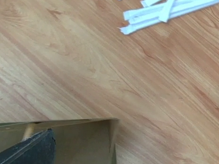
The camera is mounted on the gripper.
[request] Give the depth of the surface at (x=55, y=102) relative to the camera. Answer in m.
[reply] 0.489 metres from the camera.
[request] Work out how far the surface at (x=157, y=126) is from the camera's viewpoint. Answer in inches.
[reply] The depth is 19.1 inches.
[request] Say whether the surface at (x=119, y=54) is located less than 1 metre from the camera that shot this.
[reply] Yes.
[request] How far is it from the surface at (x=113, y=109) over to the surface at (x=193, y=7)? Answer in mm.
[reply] approx 217 millimetres
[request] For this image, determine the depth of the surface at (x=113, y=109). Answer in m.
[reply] Approximately 0.488 metres.
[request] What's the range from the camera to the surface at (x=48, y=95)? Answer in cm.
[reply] About 49.0 centimetres from the camera.
